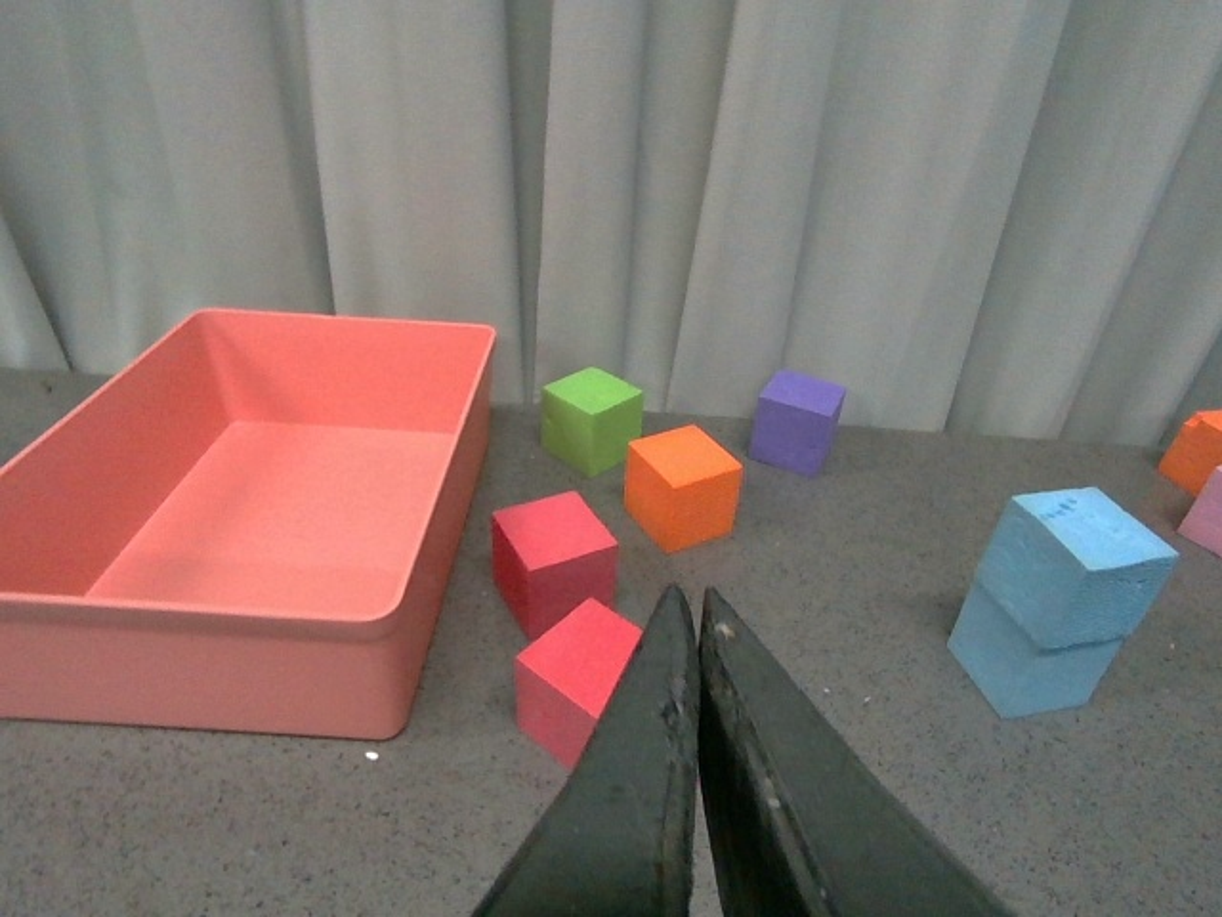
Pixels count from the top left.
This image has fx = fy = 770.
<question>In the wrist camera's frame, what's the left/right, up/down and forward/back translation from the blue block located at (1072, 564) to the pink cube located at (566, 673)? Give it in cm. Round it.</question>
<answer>25 cm to the left, 5 cm down, 0 cm back</answer>
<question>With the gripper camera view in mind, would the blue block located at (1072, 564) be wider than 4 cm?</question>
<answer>yes</answer>
